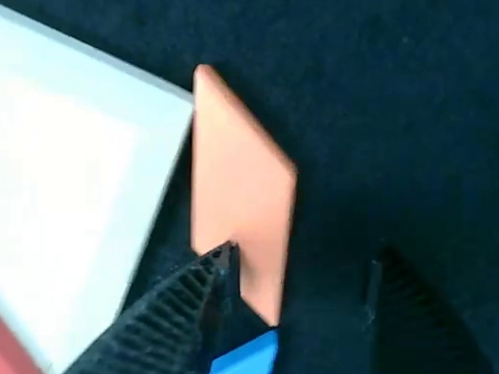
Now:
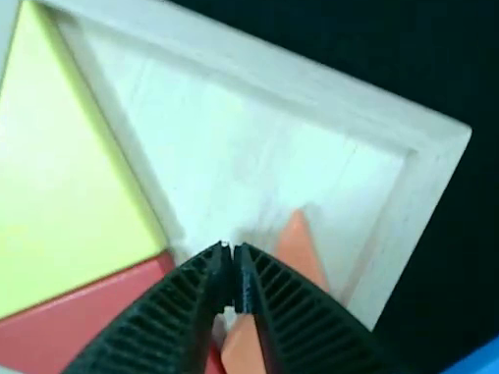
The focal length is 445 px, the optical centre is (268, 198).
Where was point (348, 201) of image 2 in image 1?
[105, 198]
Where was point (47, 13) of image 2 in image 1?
out of view
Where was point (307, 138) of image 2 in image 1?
[55, 134]
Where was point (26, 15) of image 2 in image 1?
out of view
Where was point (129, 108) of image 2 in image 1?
out of view
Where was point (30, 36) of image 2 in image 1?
out of view
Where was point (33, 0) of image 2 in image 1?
out of view
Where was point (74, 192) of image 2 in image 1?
out of view
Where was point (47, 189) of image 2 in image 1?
out of view
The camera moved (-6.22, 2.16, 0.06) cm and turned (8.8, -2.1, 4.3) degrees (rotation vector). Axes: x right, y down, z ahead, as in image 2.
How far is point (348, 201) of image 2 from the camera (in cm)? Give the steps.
Same point in image 1: (105, 198)
Lens distortion: small
With the camera's turn undone = (105, 198) rotated by (-8.8, 2.1, -4.3) degrees = (124, 278)
Parallax in x = 124 − 348 = -224 px
Pixels from centre = 124 − 268 = -144 px
Depth = (focal length × move right − pixels from centre × move ahead) / parallax = (445 × (-6.22) − (-144) × 0.06) / (-224) = (-2767.9 − (-8.64)) / (-224) = -2759.26 / (-224) = 12.3 cm
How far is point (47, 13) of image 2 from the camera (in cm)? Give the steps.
Same point in image 1: out of view, so can't triangulate
Depth ≈ 10.9 cm
